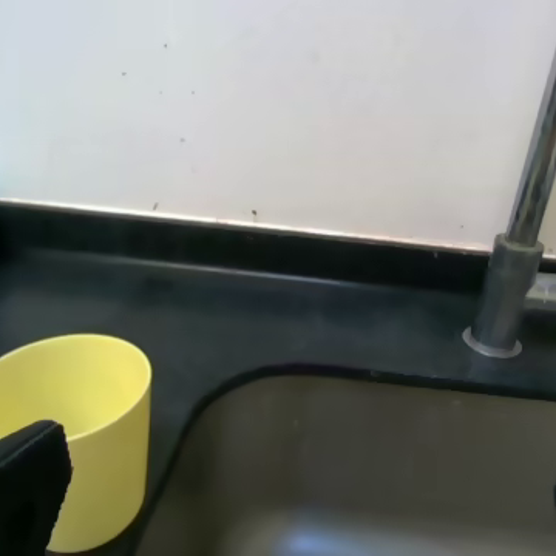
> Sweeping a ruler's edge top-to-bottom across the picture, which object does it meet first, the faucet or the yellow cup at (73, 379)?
the faucet
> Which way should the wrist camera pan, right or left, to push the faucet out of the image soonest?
left
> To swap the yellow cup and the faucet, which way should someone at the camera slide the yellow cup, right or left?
right
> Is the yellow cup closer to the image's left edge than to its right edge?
yes
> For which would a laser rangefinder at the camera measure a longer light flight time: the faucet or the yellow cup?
the faucet
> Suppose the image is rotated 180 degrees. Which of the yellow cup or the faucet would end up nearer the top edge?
the yellow cup
